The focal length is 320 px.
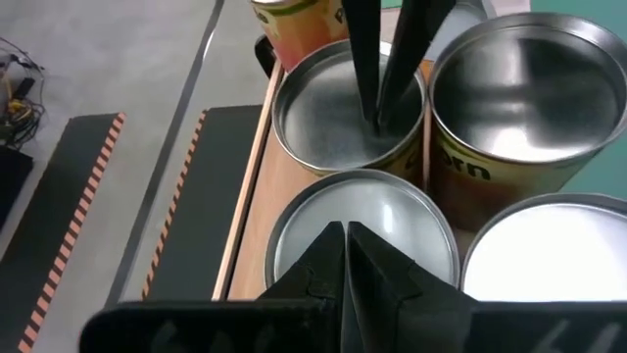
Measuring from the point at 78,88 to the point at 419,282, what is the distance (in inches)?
107.82

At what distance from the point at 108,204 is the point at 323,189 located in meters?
1.882

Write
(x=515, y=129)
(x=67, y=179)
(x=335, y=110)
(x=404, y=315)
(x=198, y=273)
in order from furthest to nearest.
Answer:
1. (x=67, y=179)
2. (x=198, y=273)
3. (x=335, y=110)
4. (x=515, y=129)
5. (x=404, y=315)

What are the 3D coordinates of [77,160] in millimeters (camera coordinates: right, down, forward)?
(-1411, -114, 1859)

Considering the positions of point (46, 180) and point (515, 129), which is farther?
point (46, 180)

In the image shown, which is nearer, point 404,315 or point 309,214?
point 404,315

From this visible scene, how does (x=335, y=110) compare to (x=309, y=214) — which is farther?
(x=335, y=110)

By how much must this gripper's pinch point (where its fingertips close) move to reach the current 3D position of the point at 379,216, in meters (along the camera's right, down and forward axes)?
(0.013, -0.006, 0.005)

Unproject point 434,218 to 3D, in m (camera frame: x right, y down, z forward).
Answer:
(0.042, 0.014, 0.113)

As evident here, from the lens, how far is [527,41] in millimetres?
125

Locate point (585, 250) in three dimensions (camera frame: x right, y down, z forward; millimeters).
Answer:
(83, 22, 97)

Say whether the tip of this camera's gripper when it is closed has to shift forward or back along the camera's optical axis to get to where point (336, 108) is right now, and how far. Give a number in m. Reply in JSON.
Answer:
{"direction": "forward", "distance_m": 0.032}

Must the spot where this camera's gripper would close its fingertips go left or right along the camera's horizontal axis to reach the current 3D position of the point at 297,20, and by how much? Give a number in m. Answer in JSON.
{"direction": "left", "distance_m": 0.021}

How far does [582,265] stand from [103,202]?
1.983 metres

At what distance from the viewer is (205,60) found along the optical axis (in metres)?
1.876

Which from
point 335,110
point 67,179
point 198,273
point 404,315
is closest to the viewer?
point 404,315

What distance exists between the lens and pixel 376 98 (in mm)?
122

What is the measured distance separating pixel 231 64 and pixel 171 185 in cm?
75.5

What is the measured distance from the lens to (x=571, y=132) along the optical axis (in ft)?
0.349

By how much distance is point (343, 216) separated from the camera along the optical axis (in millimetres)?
118

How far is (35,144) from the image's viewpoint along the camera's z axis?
205.4cm

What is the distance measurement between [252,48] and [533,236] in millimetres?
1904

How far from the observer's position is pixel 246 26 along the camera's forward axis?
188.4cm

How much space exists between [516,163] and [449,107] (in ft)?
0.105

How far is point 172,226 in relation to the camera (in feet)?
4.779

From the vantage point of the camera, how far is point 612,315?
3.5 centimetres

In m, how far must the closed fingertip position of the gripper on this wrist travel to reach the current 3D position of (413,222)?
0.025
